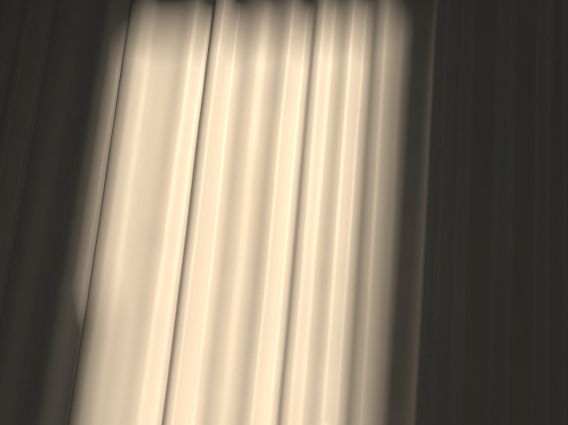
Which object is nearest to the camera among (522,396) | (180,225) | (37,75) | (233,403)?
(522,396)

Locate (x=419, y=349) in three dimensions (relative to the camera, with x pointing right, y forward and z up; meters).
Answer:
(0.72, 4.67, -0.73)

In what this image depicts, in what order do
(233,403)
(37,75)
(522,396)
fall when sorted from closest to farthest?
(522,396)
(233,403)
(37,75)

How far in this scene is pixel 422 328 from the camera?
4703 millimetres

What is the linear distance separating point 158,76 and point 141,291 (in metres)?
1.41

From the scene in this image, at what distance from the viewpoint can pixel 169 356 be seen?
511cm

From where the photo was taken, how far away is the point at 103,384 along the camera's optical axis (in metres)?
5.10

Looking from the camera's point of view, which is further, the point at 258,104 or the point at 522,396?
the point at 258,104

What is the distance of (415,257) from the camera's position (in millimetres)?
4936

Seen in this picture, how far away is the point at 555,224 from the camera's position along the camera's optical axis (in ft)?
15.7

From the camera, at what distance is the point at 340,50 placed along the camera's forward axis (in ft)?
17.9

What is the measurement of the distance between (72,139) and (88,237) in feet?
2.18

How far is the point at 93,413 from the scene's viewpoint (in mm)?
5031

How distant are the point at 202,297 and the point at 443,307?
1.39m

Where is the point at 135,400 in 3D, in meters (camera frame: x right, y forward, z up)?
(-0.85, 5.00, -1.07)

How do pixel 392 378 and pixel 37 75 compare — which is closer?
pixel 392 378

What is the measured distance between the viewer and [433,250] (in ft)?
16.0

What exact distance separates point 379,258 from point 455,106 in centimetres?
100

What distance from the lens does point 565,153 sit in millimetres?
4893

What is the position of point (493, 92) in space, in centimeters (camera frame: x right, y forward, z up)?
(120, 513, 69)

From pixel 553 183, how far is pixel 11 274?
323cm

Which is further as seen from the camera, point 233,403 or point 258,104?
point 258,104

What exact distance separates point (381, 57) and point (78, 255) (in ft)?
7.18
